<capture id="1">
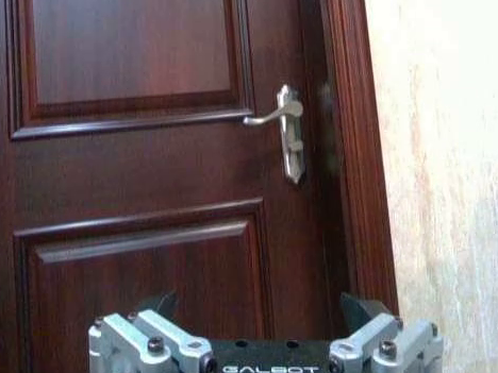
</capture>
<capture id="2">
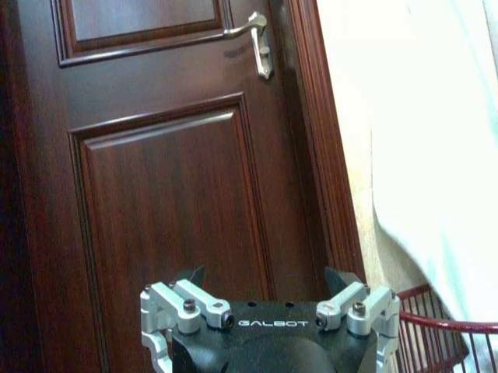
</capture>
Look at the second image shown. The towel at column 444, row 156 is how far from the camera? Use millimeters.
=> 642 mm
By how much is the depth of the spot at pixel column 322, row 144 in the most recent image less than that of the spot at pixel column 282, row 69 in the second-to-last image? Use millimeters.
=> 117 mm
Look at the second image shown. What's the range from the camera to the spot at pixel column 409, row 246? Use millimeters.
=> 608 mm
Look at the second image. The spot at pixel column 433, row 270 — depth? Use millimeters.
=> 611 mm
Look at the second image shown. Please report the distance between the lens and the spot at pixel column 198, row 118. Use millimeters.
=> 662 mm
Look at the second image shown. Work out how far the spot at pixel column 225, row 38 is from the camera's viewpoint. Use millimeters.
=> 686 mm
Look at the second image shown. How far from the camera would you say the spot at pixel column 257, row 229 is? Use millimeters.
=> 665 mm
